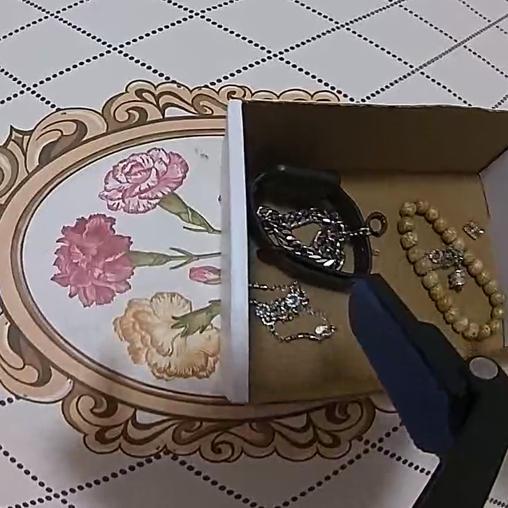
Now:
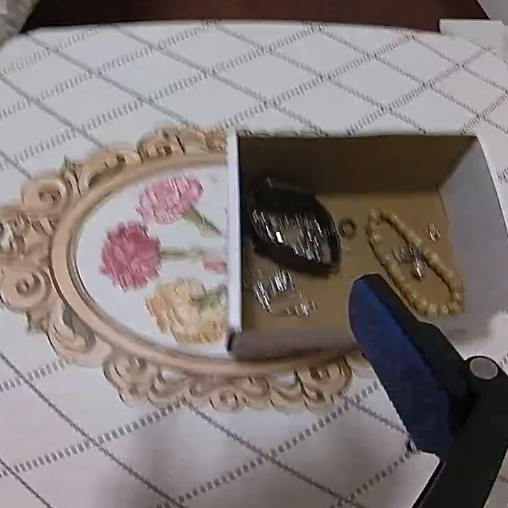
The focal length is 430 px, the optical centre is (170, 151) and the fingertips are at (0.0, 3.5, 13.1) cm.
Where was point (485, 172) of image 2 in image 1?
out of view
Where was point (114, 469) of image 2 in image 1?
out of view
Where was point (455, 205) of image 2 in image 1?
[500, 196]
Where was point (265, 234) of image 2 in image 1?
[273, 235]
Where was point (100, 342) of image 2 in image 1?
[56, 373]
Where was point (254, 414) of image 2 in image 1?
[254, 463]
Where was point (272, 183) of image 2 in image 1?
[286, 169]
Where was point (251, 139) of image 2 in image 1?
[255, 104]
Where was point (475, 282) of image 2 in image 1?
out of view
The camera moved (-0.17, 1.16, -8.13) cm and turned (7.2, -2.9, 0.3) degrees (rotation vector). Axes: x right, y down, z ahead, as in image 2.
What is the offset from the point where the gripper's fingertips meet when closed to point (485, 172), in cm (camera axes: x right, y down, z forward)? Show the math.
Same point in image 1: out of view, so can't triangulate
Depth by eye ≈ 23.0 cm
Right of the camera ≈ 21.0 cm
Down from the camera ≈ 1.4 cm
Offset = (right, down, depth) − fingertips = (21.0, 1.4, 23.0) − (0.0, 3.5, 13.1) = (21.0, -2.1, 9.9) cm
Between the fingers? no
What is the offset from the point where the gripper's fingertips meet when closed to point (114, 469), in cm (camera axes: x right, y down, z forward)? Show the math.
Same point in image 1: out of view, so can't triangulate
Depth by eye ≈ 21.0 cm
Right of the camera ≈ -3.4 cm
Down from the camera ≈ 19.7 cm
Offset = (right, down, depth) − fingertips = (-3.4, 19.7, 21.0) − (0.0, 3.5, 13.1) = (-3.4, 16.2, 7.9) cm
Between the fingers? no
